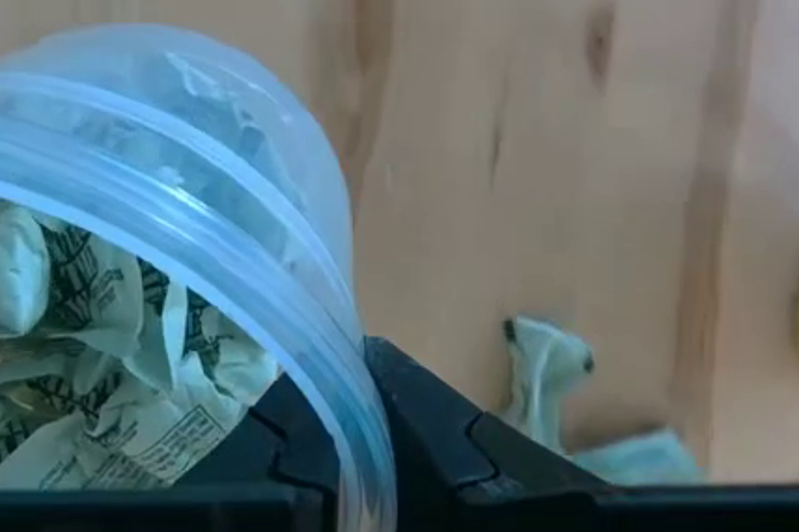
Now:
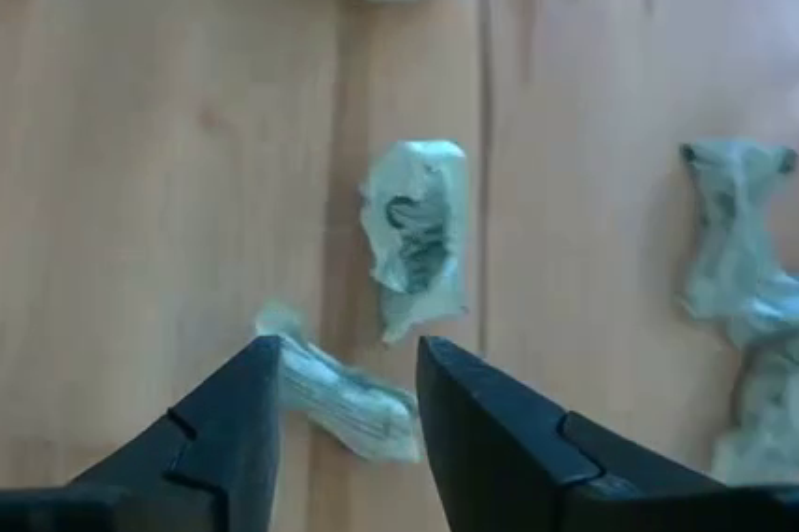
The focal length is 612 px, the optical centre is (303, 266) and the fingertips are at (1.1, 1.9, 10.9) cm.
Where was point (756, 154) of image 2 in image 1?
[563, 348]
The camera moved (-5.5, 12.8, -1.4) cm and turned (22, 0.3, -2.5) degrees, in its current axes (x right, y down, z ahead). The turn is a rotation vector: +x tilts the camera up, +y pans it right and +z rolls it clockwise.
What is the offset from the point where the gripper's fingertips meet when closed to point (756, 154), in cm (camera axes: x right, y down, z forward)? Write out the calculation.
Same point in image 1: (563, 348)
Lens distortion: small
Without the rotation = (563, 348) rotated by (-22, -0.3, 2.5) degrees = (586, 627)
Shift in y = 627 - 154 = 473 px
Pixels from centre = 627 - 266 = 361 px
Depth = (focal length · move down - pixels from centre · move ahead) / shift = (612 · 12.8 - 361 · (-1.4)) / 473 = (7833.6 - (-505.4)) / 473 = 8339 / 473 = 17.6 cm
Right of the camera ≈ 13.2 cm
Down from the camera ≈ -3.3 cm
Offset = (right, down, depth) - fingertips = (13.2, -3.3, 17.6) - (1.1, 1.9, 10.9) = (12.1, -5.2, 6.7) cm
Is that point where the fingertips would close? no
